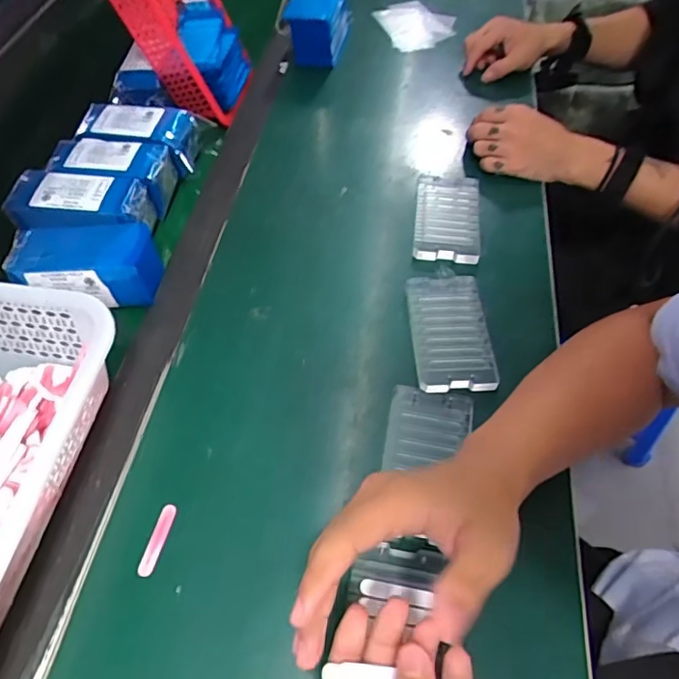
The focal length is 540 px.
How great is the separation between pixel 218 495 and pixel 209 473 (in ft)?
0.066

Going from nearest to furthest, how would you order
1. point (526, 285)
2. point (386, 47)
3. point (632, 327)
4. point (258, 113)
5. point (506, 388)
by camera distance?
1. point (632, 327)
2. point (506, 388)
3. point (526, 285)
4. point (258, 113)
5. point (386, 47)

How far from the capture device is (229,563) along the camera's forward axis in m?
0.391

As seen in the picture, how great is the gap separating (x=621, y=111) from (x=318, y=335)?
81.9 cm

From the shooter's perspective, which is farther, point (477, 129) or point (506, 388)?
point (477, 129)

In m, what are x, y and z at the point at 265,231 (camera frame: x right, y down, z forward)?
(-0.082, -0.119, 0.595)

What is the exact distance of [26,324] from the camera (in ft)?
1.513

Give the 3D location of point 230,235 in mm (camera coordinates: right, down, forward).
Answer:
(-119, -113, 588)

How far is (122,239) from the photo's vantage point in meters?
0.509

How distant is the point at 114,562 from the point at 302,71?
71.5 cm

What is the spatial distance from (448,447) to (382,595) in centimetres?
12.3

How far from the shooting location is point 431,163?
65.9cm

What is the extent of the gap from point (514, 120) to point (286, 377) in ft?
1.339

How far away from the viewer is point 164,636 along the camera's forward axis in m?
0.362

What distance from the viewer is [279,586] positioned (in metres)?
0.385

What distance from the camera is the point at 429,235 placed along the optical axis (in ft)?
1.867

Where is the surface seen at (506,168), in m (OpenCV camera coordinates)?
(0.196, -0.201, 0.631)

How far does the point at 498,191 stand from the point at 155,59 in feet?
1.454

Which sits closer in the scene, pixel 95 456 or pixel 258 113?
pixel 95 456

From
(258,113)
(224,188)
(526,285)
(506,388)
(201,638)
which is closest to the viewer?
(201,638)

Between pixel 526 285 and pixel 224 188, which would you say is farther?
pixel 224 188

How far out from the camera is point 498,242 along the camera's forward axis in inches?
22.67

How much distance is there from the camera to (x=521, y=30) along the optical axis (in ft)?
2.495
